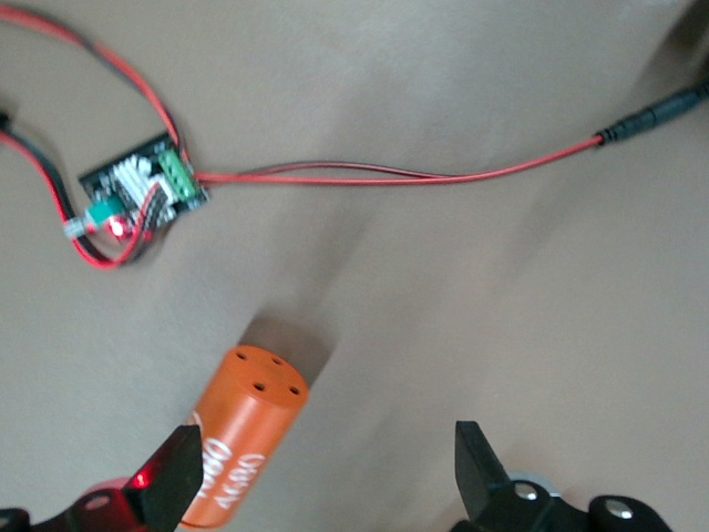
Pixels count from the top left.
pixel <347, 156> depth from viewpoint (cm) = 20.4
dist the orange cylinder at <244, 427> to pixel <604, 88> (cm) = 22.8
